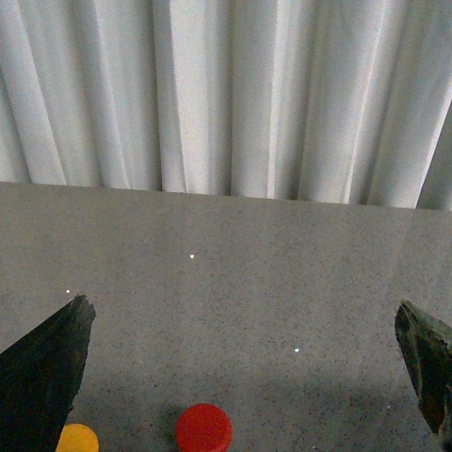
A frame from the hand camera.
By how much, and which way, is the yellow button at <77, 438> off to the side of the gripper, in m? 0.093 to the left
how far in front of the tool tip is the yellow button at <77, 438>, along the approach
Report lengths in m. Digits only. 0.066
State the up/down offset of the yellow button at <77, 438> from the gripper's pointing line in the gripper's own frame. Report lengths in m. 0.170 down
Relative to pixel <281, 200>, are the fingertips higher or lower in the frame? lower
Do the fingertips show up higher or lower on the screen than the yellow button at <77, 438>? higher
